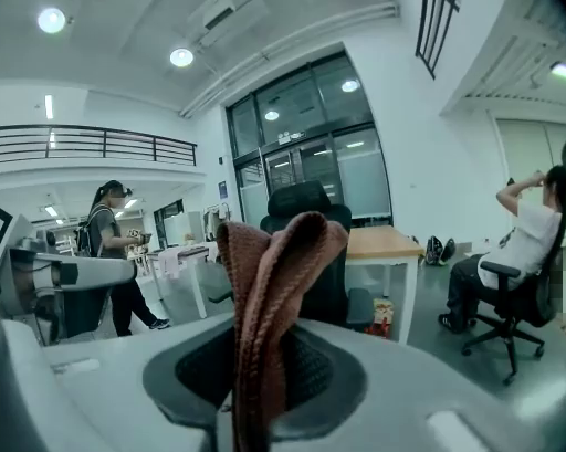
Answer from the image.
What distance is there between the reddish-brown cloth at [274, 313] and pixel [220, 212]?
13.8 feet
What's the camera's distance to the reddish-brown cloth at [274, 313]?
0.2 feet
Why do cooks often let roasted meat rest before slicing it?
Resting helps the meat keep more of its juices when it is cut.
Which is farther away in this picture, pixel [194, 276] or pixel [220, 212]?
pixel [220, 212]
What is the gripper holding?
A folded reddish-brown cloth
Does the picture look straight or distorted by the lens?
It looks distorted, with the room curving and tilting as in a wide-angle fisheye view.
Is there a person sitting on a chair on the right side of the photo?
Yes, a person in a white top is sitting on an office chair on the right.
